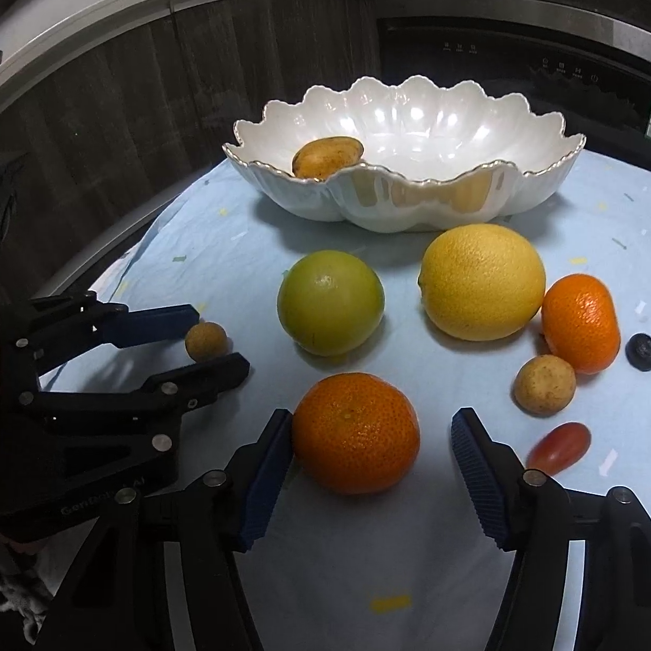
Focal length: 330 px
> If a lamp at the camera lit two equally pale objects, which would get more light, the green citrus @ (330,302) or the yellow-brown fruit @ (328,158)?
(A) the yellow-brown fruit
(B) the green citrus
(B) the green citrus
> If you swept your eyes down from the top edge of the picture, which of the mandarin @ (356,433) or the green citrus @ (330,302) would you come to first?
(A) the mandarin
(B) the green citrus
(B) the green citrus
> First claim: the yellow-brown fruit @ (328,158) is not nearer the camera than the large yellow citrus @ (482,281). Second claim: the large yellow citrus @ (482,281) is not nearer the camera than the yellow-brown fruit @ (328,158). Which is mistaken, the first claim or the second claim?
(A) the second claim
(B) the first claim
(A) the second claim
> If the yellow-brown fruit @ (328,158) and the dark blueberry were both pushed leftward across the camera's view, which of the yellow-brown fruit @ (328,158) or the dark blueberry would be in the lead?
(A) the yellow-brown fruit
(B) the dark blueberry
(A) the yellow-brown fruit
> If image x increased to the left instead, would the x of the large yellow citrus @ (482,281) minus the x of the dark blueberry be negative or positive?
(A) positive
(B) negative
(A) positive
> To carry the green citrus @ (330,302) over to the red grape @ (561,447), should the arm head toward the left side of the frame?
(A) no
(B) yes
(A) no
